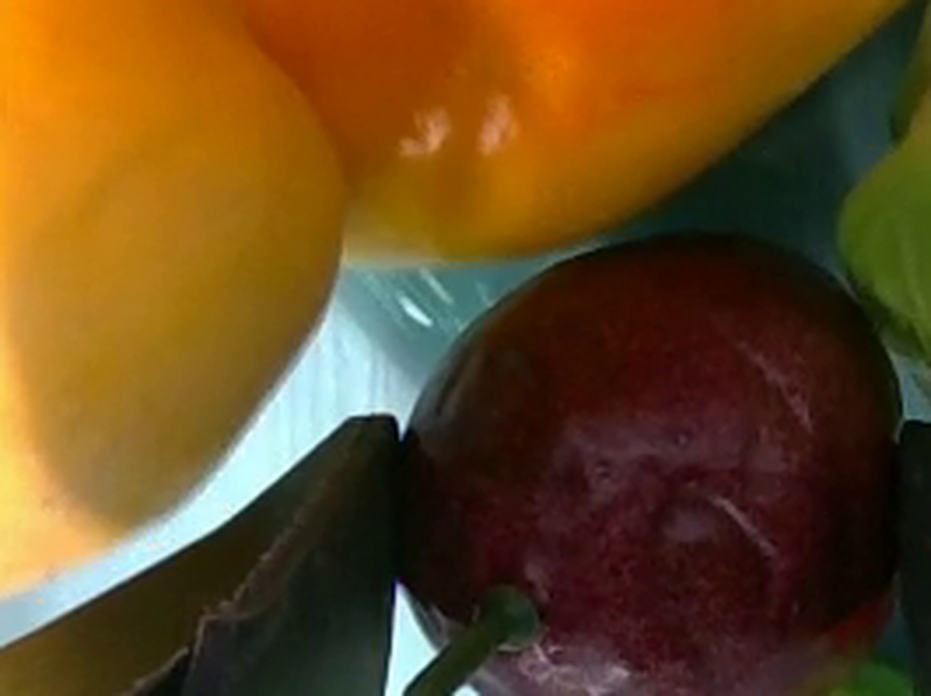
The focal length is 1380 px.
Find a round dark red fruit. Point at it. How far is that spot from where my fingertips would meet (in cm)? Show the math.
Where the fingertips would meet: at (648, 456), depth ≈ 14.9 cm
Round dark red fruit: at (645, 452), depth ≈ 12.9 cm
Forward = object depth - fingertip depth = 12.9 - 14.9 = -2.0 cm
Right of the fingertips ≈ 0.0 cm
Down from the fingertips ≈ -0.3 cm
Total distance = √(forward² + right² + down²) = √((-2.0)² + 0.0² + (-0.3)²) = 2.0 cm
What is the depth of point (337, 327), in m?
0.20
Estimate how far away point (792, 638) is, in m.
0.13
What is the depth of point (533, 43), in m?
0.13
